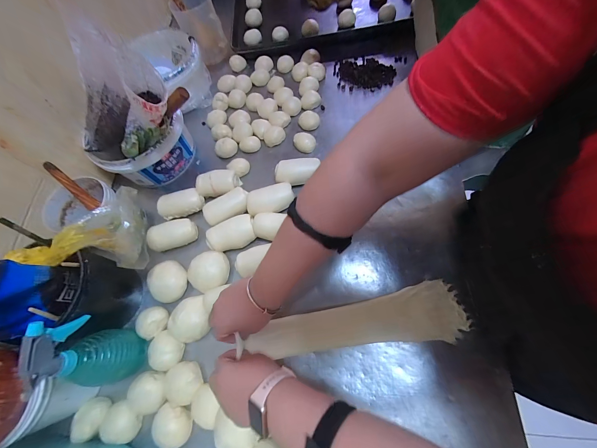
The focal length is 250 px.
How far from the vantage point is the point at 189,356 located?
1.484ft

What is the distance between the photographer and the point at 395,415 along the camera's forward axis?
379 mm

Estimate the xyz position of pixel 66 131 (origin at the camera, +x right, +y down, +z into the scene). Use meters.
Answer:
(-0.470, -0.187, 0.508)

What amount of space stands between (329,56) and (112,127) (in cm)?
55.1

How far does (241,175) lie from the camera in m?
0.568

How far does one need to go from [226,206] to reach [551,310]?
0.572m

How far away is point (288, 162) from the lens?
1.734 feet

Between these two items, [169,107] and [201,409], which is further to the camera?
[169,107]

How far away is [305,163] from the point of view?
0.527 meters

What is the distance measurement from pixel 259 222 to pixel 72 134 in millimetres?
435

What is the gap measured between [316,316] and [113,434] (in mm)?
371

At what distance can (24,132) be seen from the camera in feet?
1.438

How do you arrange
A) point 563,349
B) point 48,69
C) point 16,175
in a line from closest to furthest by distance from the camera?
point 563,349
point 16,175
point 48,69

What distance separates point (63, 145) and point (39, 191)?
105 millimetres

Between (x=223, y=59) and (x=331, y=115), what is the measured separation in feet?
1.297

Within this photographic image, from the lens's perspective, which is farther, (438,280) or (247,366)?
(438,280)

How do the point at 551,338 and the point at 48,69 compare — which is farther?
the point at 48,69

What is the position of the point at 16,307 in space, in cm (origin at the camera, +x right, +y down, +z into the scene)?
(-37.1, 11.0, 32.9)

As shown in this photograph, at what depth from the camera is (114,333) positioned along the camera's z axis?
0.431m

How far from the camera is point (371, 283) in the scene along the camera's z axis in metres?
0.456

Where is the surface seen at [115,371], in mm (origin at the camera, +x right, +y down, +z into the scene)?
(-297, 240, 407)

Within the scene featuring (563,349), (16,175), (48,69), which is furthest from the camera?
(48,69)

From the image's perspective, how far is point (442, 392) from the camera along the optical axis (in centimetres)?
38.4
